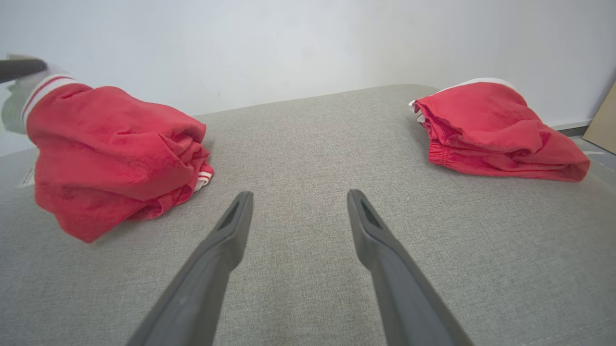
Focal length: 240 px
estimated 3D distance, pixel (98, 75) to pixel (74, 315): 625mm
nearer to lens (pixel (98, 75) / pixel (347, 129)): pixel (347, 129)
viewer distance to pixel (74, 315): 175mm
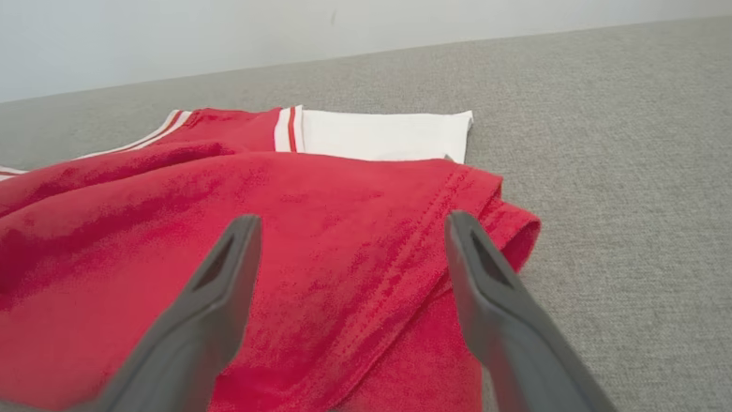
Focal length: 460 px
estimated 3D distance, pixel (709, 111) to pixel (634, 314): 168mm
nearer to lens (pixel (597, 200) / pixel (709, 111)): pixel (597, 200)
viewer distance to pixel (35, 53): 661mm
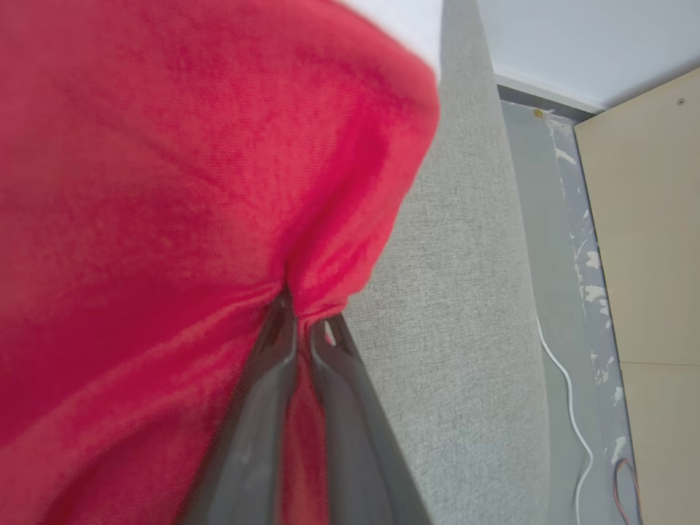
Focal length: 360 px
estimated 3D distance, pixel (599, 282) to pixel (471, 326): 800mm
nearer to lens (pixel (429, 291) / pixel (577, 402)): pixel (429, 291)
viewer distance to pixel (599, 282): 817mm
